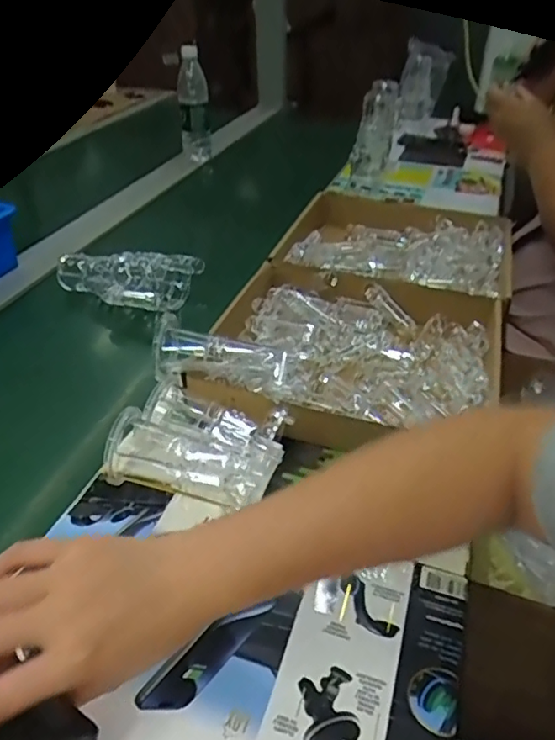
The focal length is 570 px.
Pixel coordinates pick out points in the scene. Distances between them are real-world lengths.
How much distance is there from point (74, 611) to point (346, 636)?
0.206 meters

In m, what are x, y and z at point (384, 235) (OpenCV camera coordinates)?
(0.179, -0.224, 0.953)

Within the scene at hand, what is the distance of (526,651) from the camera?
1.801ft

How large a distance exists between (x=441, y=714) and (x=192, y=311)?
1.973 feet

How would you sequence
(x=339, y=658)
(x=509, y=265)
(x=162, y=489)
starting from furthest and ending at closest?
(x=509, y=265) → (x=162, y=489) → (x=339, y=658)

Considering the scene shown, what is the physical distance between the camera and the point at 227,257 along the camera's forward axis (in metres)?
1.444

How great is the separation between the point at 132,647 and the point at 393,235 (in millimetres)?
789

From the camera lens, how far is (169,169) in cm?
133.5

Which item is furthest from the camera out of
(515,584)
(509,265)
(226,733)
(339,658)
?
(509,265)

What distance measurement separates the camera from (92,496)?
1.689ft

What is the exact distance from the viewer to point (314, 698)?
0.381m

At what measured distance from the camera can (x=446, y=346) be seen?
689 mm

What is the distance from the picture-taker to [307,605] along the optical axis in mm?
430

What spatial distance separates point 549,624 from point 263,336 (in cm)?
41.8

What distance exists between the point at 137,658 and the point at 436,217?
826 mm

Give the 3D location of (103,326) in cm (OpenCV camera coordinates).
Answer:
(-25.0, -6.2, 81.7)

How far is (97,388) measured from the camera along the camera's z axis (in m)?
0.772

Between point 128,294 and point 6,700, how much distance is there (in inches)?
21.73

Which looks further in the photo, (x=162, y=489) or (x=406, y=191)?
(x=406, y=191)

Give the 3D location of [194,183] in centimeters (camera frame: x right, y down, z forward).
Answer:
(-20.0, -45.0, 138.1)

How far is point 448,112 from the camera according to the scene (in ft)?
5.410

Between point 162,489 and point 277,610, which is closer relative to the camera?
point 277,610

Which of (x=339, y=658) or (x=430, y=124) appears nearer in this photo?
(x=339, y=658)
